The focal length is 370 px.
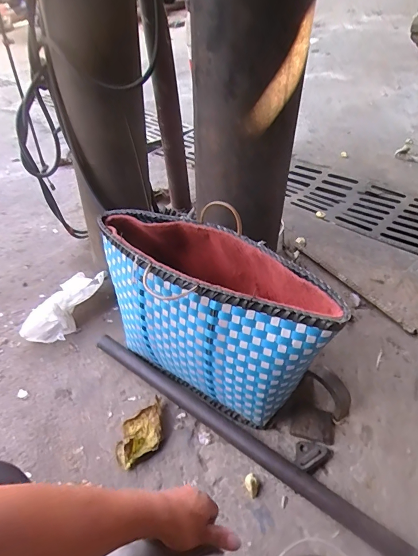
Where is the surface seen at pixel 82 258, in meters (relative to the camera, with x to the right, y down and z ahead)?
(-0.475, -0.075, 1.396)

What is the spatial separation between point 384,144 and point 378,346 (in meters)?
1.470

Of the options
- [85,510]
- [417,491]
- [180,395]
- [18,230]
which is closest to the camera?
[85,510]

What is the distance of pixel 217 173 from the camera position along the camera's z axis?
940mm

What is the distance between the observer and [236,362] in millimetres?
730

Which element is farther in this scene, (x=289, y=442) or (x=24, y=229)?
(x=24, y=229)

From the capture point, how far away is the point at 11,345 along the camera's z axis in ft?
3.576

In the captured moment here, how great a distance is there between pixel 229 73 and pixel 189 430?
31.13 inches

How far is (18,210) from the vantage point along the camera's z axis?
162.4 cm

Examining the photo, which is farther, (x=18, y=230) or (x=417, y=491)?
(x=18, y=230)

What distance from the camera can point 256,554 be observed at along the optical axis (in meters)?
0.682

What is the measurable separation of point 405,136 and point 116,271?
1989 millimetres

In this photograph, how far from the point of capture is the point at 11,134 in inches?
81.19

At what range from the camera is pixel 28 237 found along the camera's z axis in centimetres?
152.1

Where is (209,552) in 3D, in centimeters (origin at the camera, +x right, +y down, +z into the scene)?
(0.0, 33.0, 44.5)

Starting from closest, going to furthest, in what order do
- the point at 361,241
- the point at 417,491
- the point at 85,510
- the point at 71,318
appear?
the point at 85,510 < the point at 417,491 < the point at 71,318 < the point at 361,241

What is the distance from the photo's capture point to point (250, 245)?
792 millimetres

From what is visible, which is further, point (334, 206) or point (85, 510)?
point (334, 206)

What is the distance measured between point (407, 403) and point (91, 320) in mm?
911

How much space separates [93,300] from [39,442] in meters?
0.464

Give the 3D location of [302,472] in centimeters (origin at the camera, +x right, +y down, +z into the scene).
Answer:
(19.0, 39.5, 75.1)

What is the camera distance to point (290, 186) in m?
1.791

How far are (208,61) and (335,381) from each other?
0.744 meters
